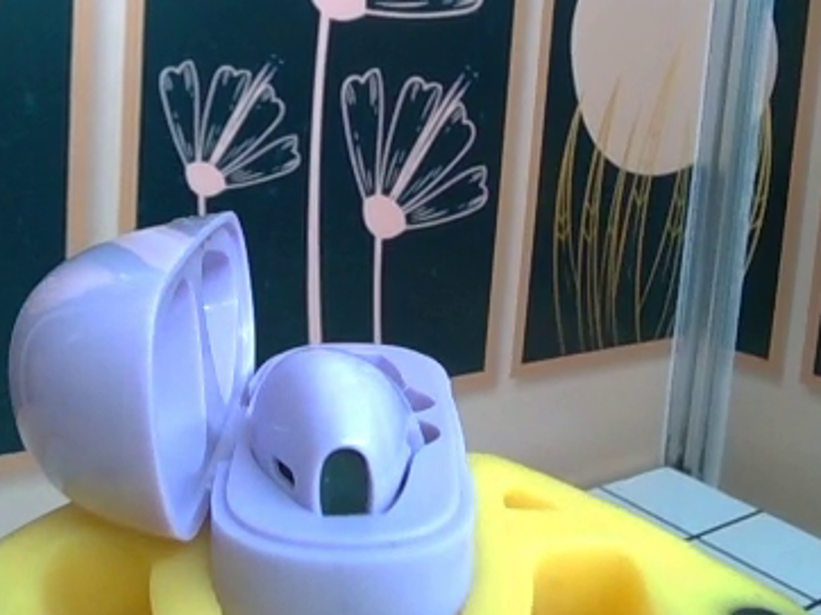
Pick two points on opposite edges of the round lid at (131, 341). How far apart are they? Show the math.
Actual size: about 2.4 cm
Opposite edges: (131, 234), (131, 527)
Size in pixels = 527 - 234 = 293 px
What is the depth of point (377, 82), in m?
0.65
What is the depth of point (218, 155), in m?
0.59
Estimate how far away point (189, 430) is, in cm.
7.2
